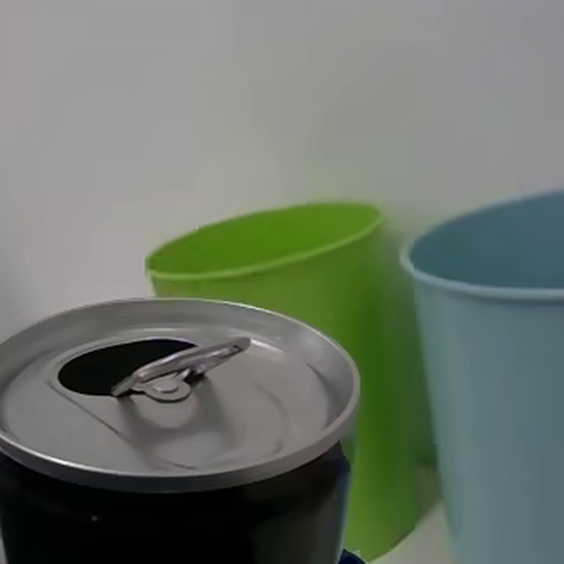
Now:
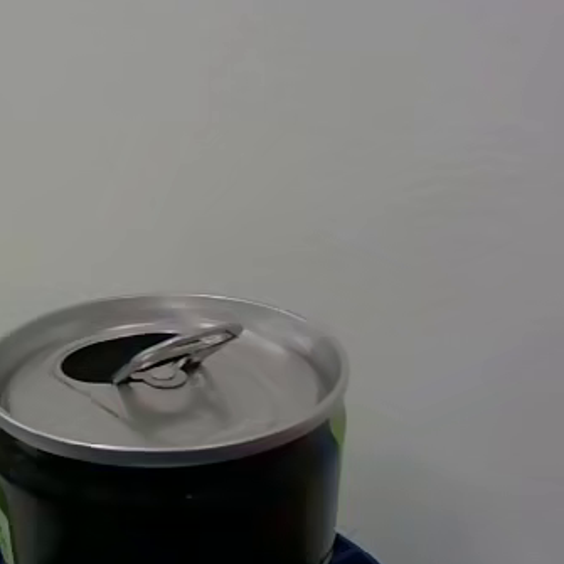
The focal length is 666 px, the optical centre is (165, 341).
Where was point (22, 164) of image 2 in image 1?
out of view
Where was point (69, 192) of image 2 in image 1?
out of view
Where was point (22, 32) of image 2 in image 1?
out of view
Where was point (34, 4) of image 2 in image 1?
out of view
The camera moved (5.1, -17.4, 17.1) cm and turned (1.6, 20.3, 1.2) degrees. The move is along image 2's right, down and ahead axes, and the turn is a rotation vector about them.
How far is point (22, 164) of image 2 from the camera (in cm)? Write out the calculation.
In image 1: out of view, so can't triangulate
Depth ≈ 24.9 cm
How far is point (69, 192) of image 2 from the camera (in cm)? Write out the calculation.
In image 1: out of view, so can't triangulate
Depth ≈ 24.7 cm
